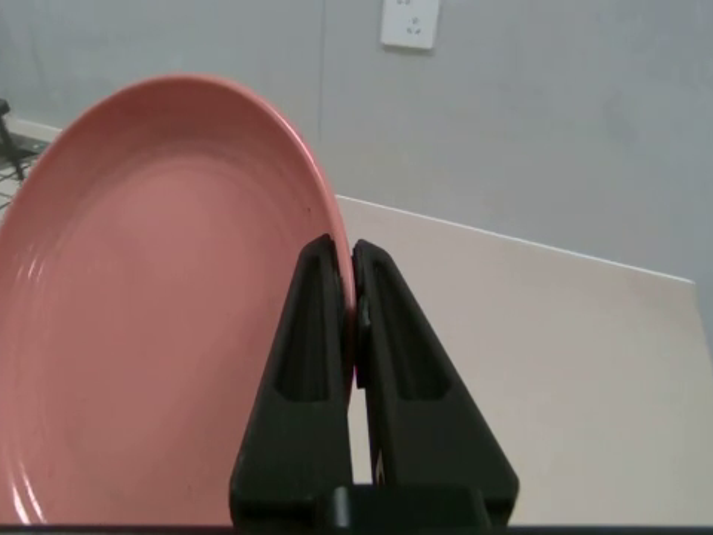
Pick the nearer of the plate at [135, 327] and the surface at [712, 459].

Should be the plate at [135, 327].

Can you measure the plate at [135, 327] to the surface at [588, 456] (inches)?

I get 16.9 inches.

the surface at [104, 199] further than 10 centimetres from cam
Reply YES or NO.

YES

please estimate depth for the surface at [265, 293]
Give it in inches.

The surface at [265, 293] sits about 5.5 inches away.

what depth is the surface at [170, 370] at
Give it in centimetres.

Approximately 15.4 centimetres.

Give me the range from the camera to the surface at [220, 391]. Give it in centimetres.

About 14.4 centimetres.

